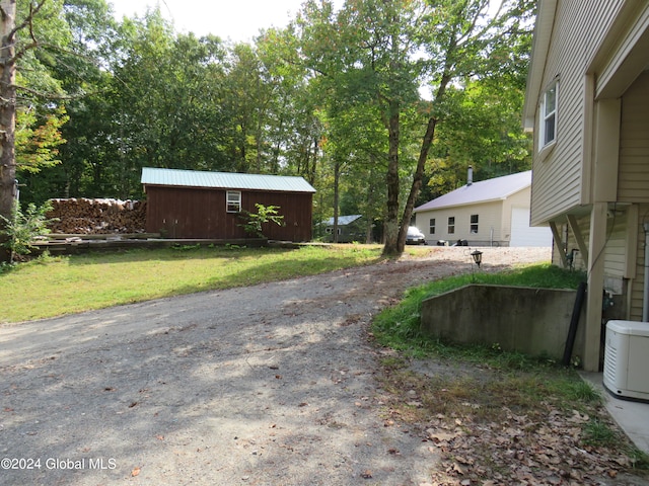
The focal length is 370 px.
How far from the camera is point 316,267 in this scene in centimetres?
1169

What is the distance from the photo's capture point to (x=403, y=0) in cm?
1122

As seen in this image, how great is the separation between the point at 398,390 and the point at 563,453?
1477 millimetres

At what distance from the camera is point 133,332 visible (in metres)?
6.02

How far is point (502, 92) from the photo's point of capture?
1236 centimetres

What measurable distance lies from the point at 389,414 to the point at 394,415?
47mm

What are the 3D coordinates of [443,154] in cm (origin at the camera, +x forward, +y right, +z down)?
(1488, 482, -359)

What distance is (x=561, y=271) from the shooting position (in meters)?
6.82

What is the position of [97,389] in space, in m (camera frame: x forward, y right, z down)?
(3.86, -2.37, 1.54)

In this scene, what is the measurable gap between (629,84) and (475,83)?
368 inches

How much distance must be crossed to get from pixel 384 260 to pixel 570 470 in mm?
10045

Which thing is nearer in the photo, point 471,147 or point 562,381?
point 562,381

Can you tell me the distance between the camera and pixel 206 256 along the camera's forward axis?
14711mm

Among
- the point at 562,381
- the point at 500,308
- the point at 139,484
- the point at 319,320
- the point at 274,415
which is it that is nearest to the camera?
the point at 139,484

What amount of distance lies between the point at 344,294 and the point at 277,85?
2363 centimetres

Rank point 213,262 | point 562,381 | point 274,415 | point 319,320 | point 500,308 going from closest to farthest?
point 274,415 < point 562,381 < point 500,308 < point 319,320 < point 213,262

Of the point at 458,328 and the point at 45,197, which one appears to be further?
the point at 45,197

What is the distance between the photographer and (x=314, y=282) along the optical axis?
9594 mm

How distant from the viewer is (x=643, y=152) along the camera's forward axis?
14.4ft

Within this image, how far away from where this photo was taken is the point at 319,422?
10.4 ft

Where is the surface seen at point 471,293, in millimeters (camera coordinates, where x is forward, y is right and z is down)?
(5066, 2017, 691)

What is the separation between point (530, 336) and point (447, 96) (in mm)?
9527

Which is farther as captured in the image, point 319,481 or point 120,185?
point 120,185
